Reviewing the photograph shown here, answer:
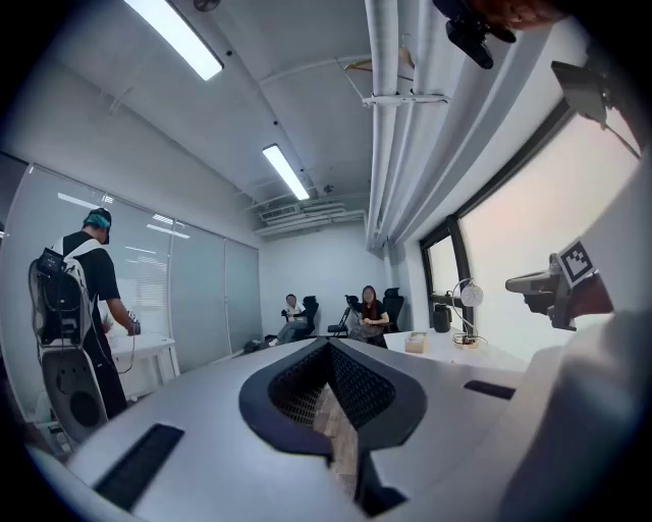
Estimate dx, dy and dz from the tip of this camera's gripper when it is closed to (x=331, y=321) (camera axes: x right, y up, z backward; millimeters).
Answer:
(137, -1256, -3238)

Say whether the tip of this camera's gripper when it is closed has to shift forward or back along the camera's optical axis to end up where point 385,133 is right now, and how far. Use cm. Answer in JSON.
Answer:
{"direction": "forward", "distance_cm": 56.8}

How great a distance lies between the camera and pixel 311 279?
3567mm

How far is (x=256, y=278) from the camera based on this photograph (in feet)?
11.821

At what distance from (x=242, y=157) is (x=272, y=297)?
303.0 centimetres

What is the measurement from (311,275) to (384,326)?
2.006 m

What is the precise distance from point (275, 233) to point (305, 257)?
107.3 centimetres

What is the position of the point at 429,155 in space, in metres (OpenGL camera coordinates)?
(0.746, 0.775, -0.846)

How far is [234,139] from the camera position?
1.744 m

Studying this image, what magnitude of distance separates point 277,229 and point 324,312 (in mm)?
2233

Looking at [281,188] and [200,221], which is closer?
[200,221]

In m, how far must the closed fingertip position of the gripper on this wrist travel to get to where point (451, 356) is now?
0.973

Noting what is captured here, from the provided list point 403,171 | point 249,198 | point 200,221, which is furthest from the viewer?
point 249,198

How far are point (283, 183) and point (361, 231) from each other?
2033 millimetres

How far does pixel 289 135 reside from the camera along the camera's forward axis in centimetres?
175.0

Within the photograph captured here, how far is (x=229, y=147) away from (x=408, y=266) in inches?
132.80

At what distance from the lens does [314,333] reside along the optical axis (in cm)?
337.0

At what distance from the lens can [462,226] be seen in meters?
1.203

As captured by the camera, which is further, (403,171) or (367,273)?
(367,273)

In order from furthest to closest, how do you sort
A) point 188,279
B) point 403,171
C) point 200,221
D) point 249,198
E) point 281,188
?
point 249,198 → point 281,188 → point 200,221 → point 188,279 → point 403,171

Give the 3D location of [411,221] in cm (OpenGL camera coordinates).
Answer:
(110.0, 53.8, -179.4)

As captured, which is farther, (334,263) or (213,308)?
(334,263)

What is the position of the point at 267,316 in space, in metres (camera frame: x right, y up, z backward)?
(-1.430, -1.314, -3.586)

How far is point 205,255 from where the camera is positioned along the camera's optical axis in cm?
228.8

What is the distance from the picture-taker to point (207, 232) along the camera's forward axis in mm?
2347

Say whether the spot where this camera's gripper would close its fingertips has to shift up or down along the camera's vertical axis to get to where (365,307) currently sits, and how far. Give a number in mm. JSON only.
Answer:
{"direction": "down", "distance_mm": 608}

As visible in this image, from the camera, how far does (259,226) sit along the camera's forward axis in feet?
12.717
